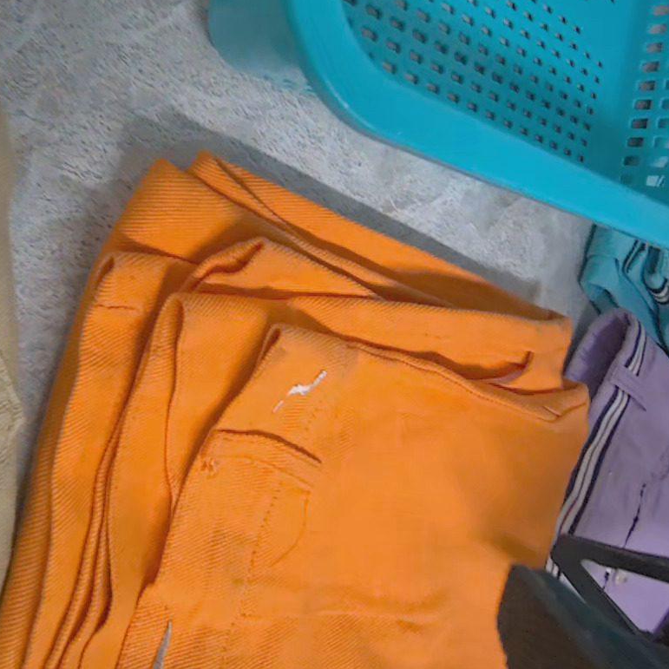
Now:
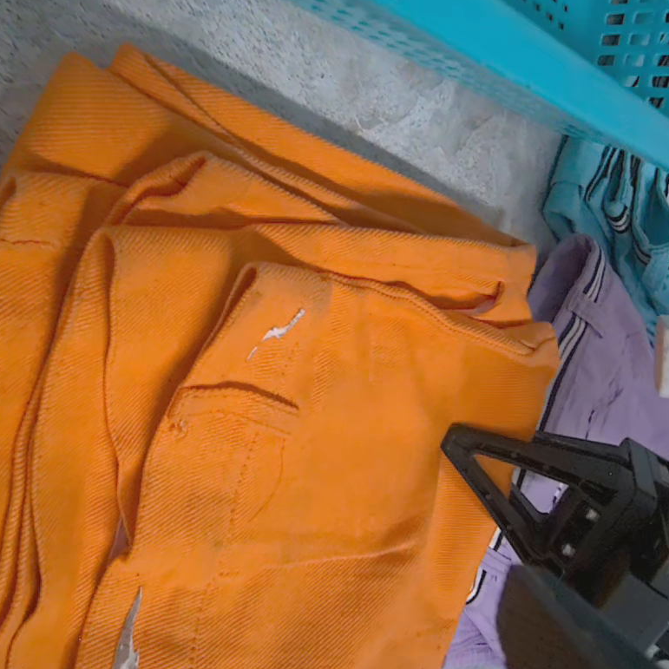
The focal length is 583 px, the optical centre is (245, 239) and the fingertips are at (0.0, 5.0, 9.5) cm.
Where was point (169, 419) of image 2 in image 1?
[202, 458]
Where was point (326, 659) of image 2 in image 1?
out of view
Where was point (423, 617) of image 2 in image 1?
out of view
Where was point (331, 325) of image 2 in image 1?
[356, 388]
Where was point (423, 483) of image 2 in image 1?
[451, 549]
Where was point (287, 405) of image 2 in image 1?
[309, 457]
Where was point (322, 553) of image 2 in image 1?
[338, 605]
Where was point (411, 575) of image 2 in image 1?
[439, 642]
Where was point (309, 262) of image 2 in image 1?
[341, 331]
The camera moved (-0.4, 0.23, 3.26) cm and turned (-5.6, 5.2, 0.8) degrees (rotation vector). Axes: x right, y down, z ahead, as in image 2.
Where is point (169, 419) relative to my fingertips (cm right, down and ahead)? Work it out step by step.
In image 1: (202, 458)
Lens distortion: small, but non-square pixels can throw off triangulation
Estimated depth ≈ 18.8 cm
Right of the camera ≈ -2.5 cm
Down from the camera ≈ 5.4 cm
Offset = (right, down, depth) - fingertips = (-2.5, 5.4, 18.8) - (0.0, 5.0, 9.5) = (-2.5, 0.4, 9.3) cm
Between the fingers? no
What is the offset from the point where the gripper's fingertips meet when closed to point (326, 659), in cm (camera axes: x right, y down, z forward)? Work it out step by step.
In image 1: out of view, so can't triangulate
Estimated depth ≈ 25.9 cm
Right of the camera ≈ 3.6 cm
Down from the camera ≈ 17.5 cm
Offset = (right, down, depth) - fingertips = (3.6, 17.5, 25.9) - (0.0, 5.0, 9.5) = (3.6, 12.5, 16.4) cm
Between the fingers? no
